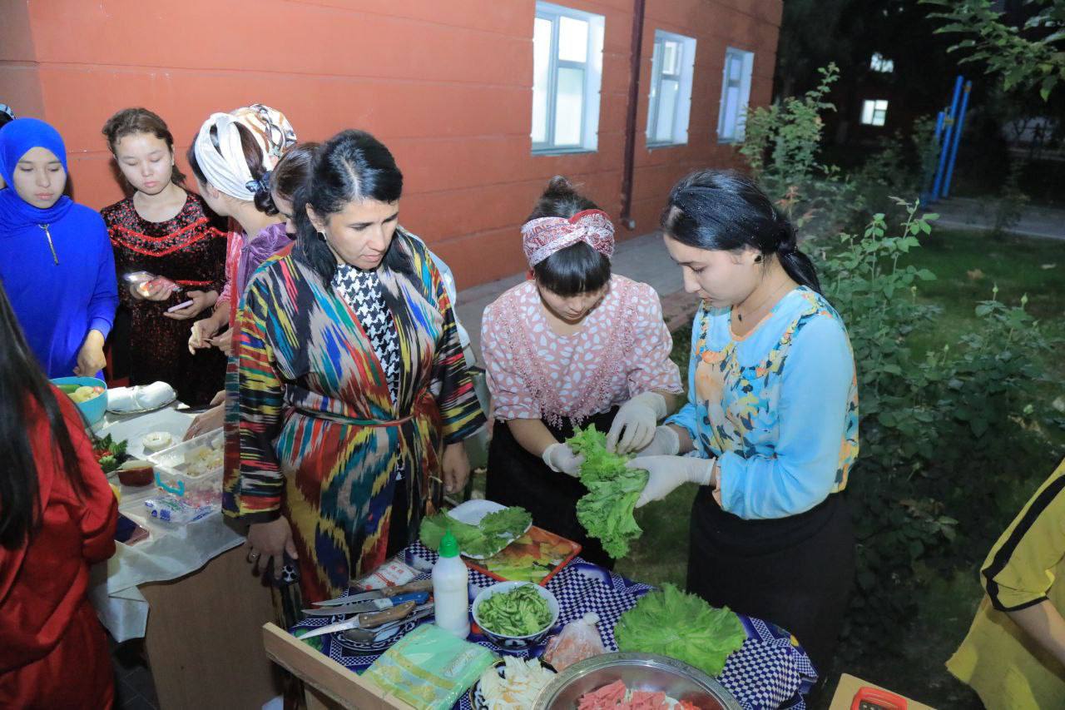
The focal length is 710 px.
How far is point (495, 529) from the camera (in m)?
2.211
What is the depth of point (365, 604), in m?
1.761
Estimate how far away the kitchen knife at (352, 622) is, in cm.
170.3
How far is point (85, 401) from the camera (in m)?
2.664
